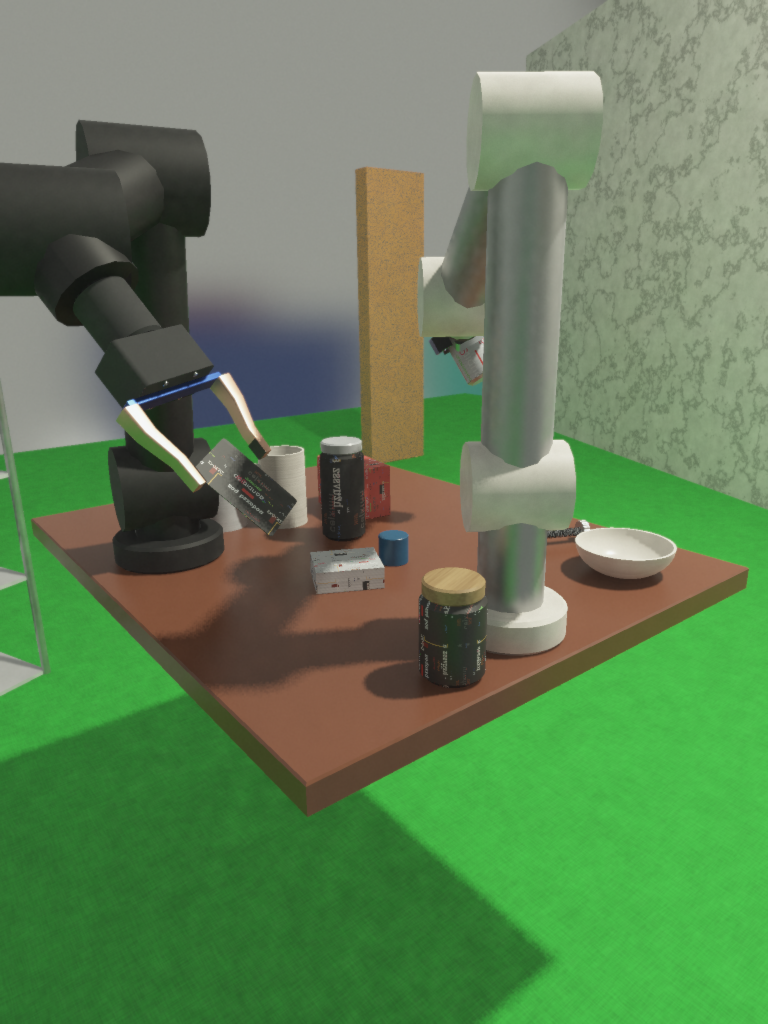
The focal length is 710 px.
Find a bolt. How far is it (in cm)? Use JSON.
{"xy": [570, 531], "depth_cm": 97.2}
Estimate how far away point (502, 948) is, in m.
1.090
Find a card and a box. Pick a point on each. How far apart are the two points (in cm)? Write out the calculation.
Card: at (246, 486), depth ≈ 61.5 cm
Box: at (346, 570), depth ≈ 82.1 cm
Difference across the image ≈ 11.7 cm
Depth difference = 82.1 - 61.5 = 20.6 cm
Total distance = √(difference across the image² + depth difference²) = √(11.7² + 20.6²) = 23.7 cm
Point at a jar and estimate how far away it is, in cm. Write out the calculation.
Pixel: (342, 488)
Opposite edges: (340, 437), (344, 540)
Size in the image = √((344 - 340)² + (540 - 437)²) = 103 px
Physical size ≈ 14.3 cm
Distance = focal length × physical size / size in the image = 710 × 14.3 / 103 = 98.6 cm
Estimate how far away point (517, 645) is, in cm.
67.2
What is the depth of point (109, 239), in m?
0.602
